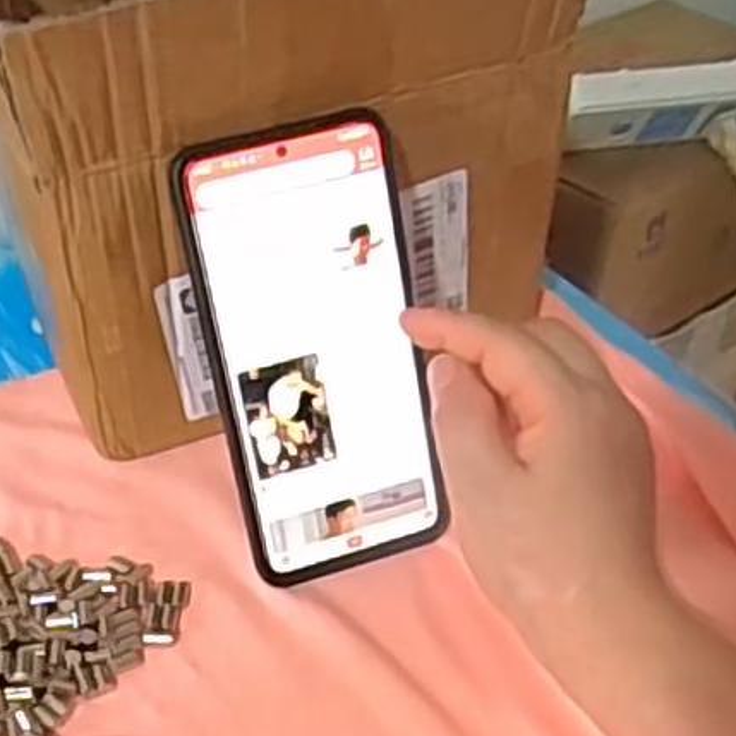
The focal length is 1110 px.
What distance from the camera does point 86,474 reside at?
0.457 meters

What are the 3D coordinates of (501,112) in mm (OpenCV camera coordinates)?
(48, -93, 430)

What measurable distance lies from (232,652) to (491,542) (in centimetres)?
11.0

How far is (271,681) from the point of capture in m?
0.387

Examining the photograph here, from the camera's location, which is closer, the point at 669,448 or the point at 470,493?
the point at 470,493

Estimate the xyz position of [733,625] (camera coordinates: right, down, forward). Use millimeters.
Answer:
(133, 95, 419)

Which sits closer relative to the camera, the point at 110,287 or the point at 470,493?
the point at 470,493

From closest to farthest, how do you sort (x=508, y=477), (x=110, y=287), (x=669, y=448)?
(x=508, y=477) < (x=110, y=287) < (x=669, y=448)

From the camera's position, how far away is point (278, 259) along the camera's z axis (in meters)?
0.389

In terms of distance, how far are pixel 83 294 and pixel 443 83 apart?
14.8 cm

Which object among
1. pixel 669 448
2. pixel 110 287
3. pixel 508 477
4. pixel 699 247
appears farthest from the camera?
pixel 699 247

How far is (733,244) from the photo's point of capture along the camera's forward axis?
2.647 ft

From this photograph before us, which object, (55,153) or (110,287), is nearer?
(55,153)

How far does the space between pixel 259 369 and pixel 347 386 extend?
0.034 meters

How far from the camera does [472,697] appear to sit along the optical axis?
386mm

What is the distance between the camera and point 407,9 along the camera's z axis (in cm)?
37.7

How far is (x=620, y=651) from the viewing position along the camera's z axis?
0.335 m

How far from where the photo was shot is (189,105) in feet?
1.194

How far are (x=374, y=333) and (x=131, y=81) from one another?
0.122 metres

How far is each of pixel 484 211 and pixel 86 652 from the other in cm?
23.1

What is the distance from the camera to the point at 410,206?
43.9cm

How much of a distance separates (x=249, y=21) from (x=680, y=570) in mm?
254

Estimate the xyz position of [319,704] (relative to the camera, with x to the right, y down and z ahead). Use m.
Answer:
(-0.017, 0.118, 0.381)
